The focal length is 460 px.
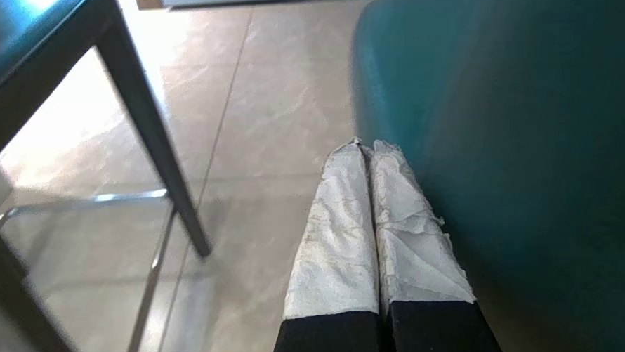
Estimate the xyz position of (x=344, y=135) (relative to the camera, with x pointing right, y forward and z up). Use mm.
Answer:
(93, 1316, 117)

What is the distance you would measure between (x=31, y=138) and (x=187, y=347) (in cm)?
96.6

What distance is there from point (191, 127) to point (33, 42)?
0.951 m

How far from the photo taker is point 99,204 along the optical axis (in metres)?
1.165

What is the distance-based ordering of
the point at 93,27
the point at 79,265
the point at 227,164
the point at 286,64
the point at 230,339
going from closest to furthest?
1. the point at 93,27
2. the point at 230,339
3. the point at 79,265
4. the point at 227,164
5. the point at 286,64

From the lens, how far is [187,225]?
93.5cm

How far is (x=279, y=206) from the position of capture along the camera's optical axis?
44.27 inches

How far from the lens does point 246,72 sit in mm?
1648

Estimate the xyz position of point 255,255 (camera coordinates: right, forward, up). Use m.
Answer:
(-0.126, 1.014, -0.176)

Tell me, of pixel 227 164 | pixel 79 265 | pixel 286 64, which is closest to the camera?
pixel 79 265

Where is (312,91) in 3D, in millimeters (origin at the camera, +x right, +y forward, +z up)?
(2, 1516, 278)

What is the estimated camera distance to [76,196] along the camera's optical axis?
1212 mm

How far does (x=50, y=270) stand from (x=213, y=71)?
90.7 centimetres

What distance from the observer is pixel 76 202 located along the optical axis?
113.3cm

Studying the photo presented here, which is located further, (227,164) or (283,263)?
(227,164)

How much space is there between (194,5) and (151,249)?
1446 mm

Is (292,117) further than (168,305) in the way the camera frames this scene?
Yes

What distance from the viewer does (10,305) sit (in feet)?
1.326

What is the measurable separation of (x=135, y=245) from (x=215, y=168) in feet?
0.993

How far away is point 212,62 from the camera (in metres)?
1.728

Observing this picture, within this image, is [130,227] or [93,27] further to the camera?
[130,227]

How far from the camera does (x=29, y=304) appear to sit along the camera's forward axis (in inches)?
16.72

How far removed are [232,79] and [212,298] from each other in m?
0.903
